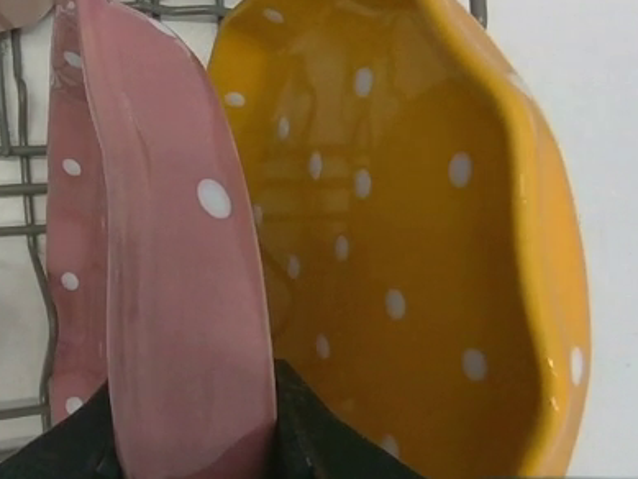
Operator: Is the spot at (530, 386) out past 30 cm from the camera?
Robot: No
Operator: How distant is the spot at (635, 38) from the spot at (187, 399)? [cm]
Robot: About 41.1 cm
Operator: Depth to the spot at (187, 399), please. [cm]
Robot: About 9.5 cm
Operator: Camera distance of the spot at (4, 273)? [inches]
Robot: About 10.3 in
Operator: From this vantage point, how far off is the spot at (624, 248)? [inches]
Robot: About 16.6 in
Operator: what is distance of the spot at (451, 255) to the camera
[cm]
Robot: About 16.4 cm
